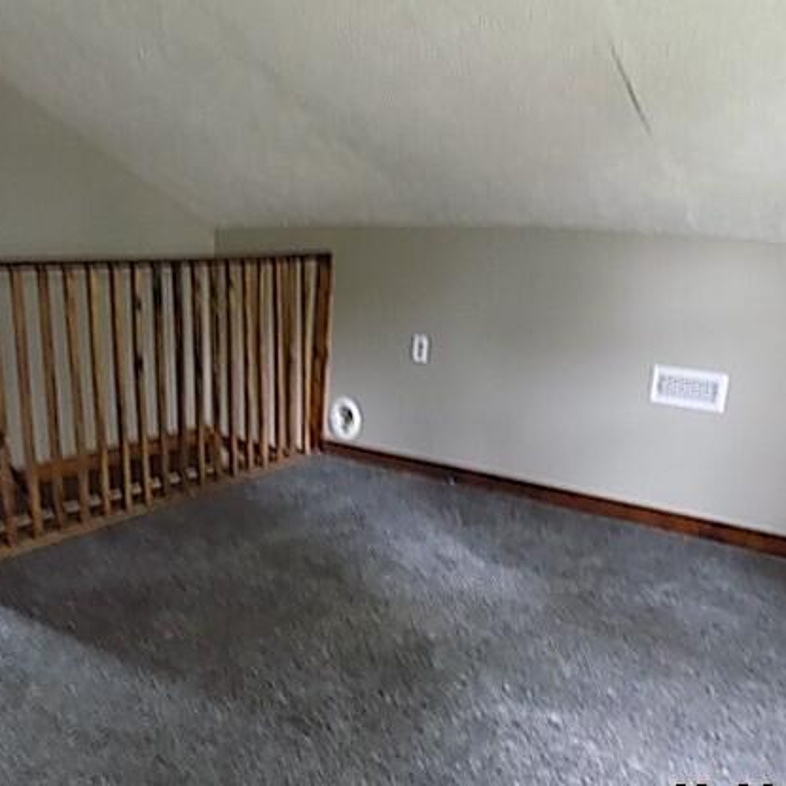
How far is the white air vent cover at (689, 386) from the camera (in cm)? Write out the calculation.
Opposite edges: (650, 382), (728, 394)
Physical size: about 28.8 cm
Size in the image = sqrt((728 - 650)^2 + (394 - 382)^2) = 79 px
Focal length: about 790 px
Depth = focal length * physical size / size in the image = 790 * 28.8 / 79 = 288.0 cm
